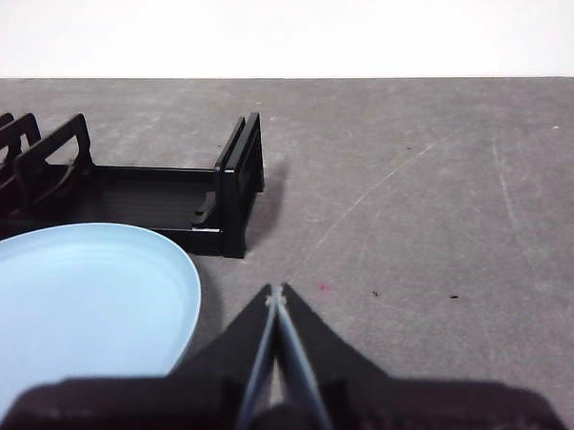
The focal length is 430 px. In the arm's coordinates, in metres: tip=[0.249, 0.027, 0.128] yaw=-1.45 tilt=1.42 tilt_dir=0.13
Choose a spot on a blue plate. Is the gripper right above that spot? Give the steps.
Blue plate: pixel (92, 299)
Going straight down, the gripper lands: below the picture
Error right in the picture ≈ -0.131 m
Error up in the picture ≈ 0.132 m
Picture right, in the arm's axes = (cos(yaw), sin(yaw)) = (cos(-1.45), sin(-1.45)) = (0.121, -0.993)
Picture up, in the arm's axes = (-sin(yaw), cos(yaw)) = (0.993, 0.121)
Move = error right × picture right + error up × picture up = -0.131 × (0.121, -0.993) + 0.132 × (0.993, 0.121) = (0.115, 0.146) m
Goal = tip + move = (0.249, 0.027) + (0.115, 0.146) = (0.364, 0.173) m
Length of the move = √(0.115² + 0.146²) = 0.186 m
Lined up (within 0.02 m)? 0.186 ≥ 0.02, so no
